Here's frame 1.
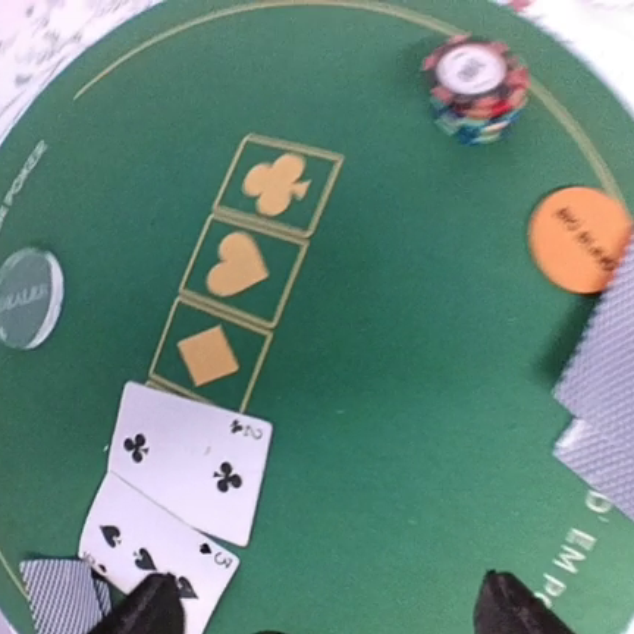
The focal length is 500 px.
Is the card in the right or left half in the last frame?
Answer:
left
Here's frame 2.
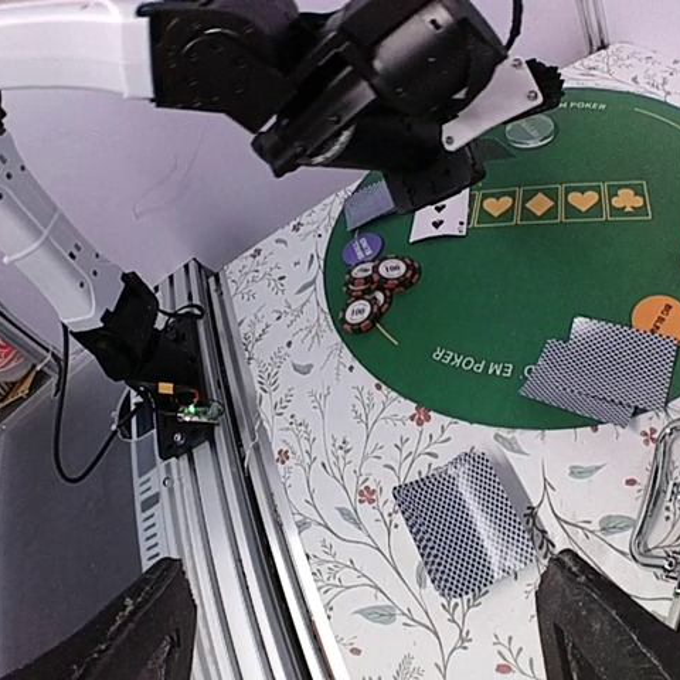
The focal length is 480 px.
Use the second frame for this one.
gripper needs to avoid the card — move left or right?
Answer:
left
